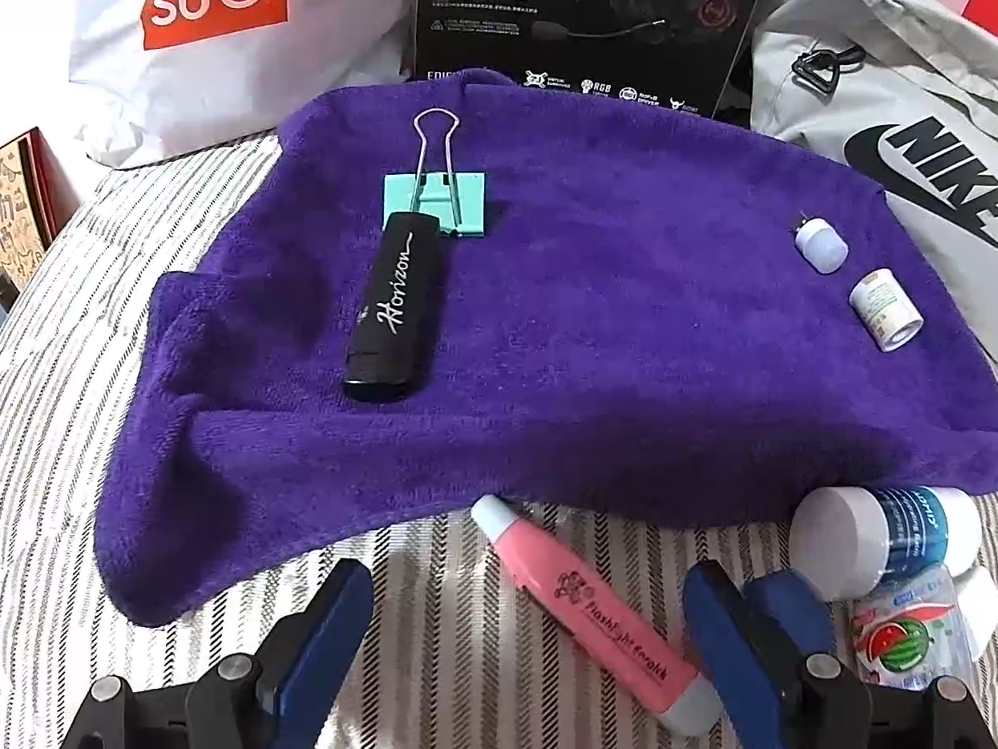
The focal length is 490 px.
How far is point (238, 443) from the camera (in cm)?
10.2
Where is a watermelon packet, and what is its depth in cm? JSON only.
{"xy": [905, 635], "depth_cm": 10.8}
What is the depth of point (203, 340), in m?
0.114
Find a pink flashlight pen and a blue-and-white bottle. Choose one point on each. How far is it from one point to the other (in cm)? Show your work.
Pink flashlight pen: at (592, 611), depth ≈ 11.9 cm
Blue-and-white bottle: at (889, 539), depth ≈ 11.3 cm
Gap in the image plane ≈ 9.0 cm
Depth gap = 11.9 - 11.3 = 0.6 cm
Total distance = sqrt(gap in the image plane^2 + depth gap^2) = sqrt(9.0^2 + 0.6^2) = 9.0 cm
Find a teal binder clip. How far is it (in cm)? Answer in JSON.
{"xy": [440, 200], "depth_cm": 18.1}
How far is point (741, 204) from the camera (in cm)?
23.5
